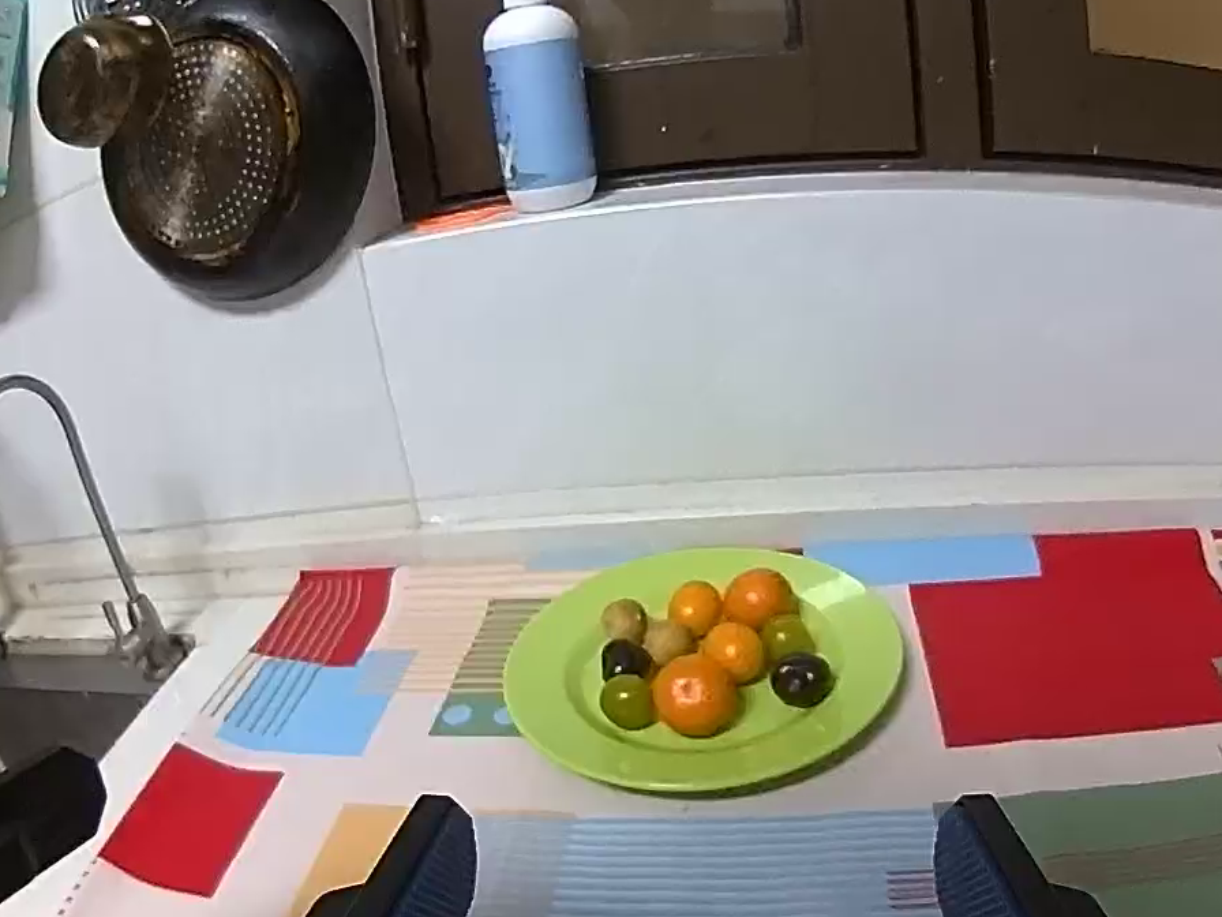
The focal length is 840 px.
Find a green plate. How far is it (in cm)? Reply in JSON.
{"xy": [838, 721], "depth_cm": 40.9}
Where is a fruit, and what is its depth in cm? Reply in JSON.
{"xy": [715, 652], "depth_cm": 45.1}
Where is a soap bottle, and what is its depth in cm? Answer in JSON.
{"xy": [538, 93], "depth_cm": 44.2}
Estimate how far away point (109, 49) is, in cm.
33.4
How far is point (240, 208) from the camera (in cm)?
43.5
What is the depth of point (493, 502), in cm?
58.2
